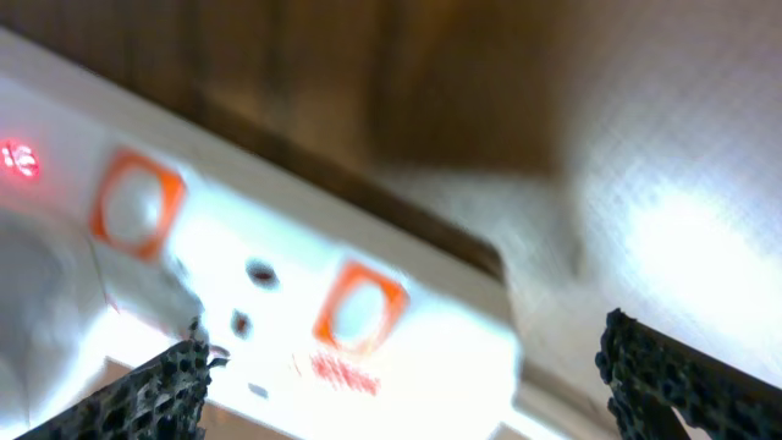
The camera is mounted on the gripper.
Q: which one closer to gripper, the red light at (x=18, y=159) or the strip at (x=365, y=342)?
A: the strip
